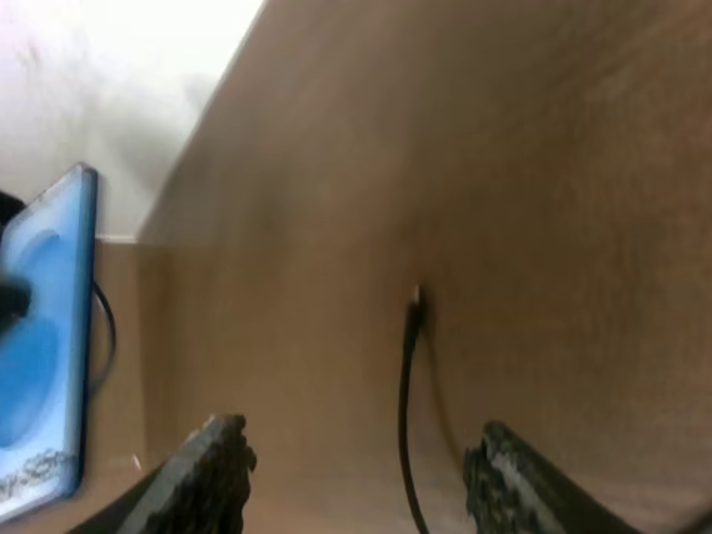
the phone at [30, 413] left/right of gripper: left
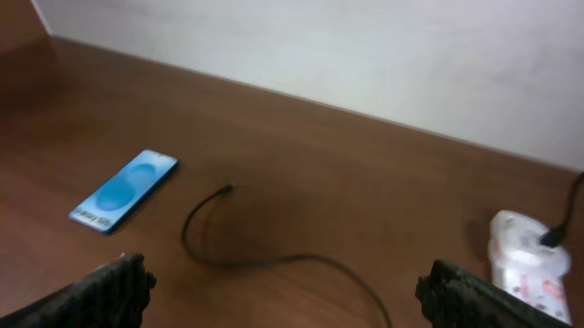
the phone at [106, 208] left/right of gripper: left
